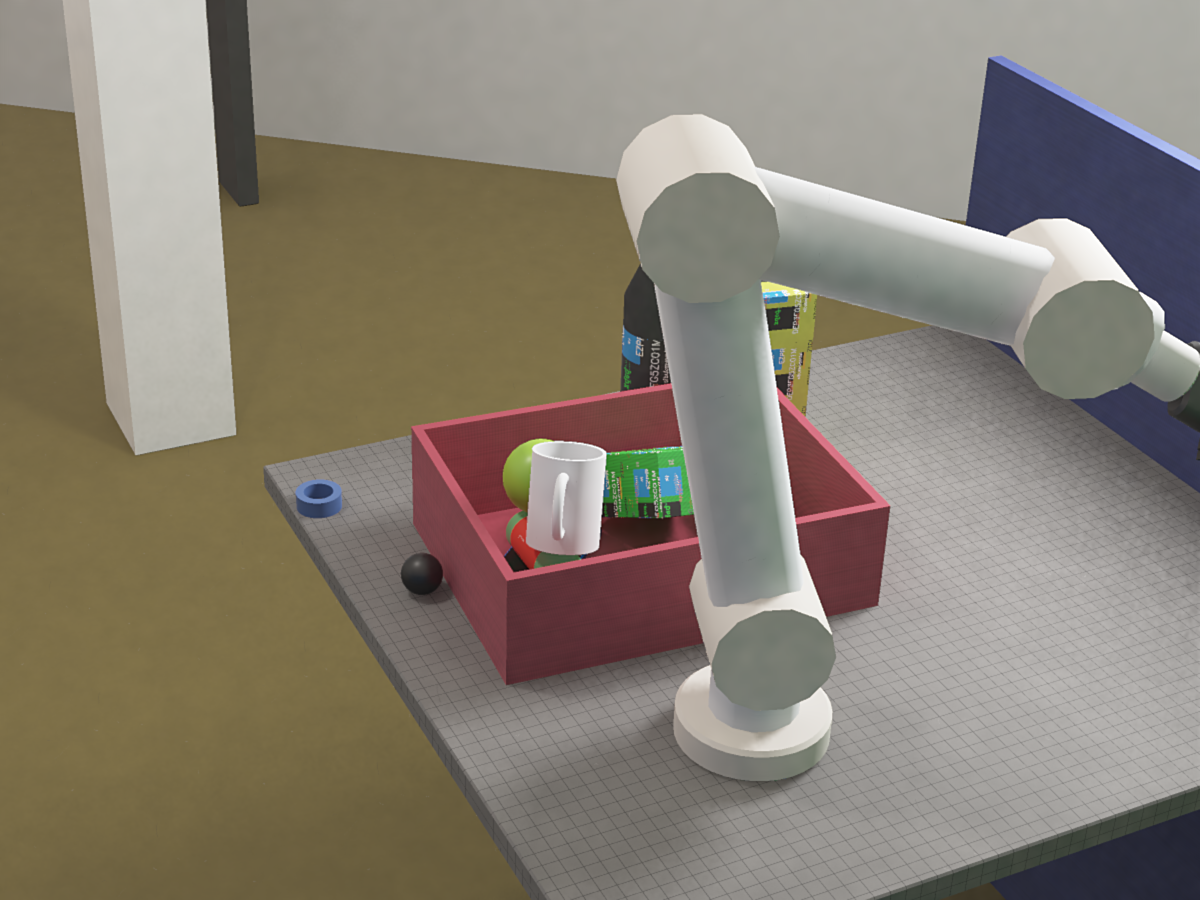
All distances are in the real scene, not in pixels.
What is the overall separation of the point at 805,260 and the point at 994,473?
78.0 centimetres

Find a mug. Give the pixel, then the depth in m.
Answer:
(565, 498), 1.914 m

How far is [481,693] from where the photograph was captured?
6.133ft

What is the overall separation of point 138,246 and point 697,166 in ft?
7.30

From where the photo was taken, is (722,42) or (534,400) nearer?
(534,400)

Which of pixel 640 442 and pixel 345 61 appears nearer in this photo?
pixel 640 442

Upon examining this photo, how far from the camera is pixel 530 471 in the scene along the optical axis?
1.99 m

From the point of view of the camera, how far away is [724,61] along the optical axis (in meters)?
4.73

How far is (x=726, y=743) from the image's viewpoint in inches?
69.33

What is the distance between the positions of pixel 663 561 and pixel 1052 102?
822 mm

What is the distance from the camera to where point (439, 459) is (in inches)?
78.87

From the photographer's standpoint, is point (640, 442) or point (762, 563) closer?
point (762, 563)

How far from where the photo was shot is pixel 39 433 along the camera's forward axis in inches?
148.86

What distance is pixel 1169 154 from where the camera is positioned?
215.7cm

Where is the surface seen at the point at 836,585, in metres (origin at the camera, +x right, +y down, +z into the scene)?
(0.236, 0.135, 1.979)

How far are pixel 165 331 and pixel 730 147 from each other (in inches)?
89.36

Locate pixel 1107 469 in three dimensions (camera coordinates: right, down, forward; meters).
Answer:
(0.579, 0.022, 2.263)

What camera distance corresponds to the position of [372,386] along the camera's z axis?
398.1 centimetres
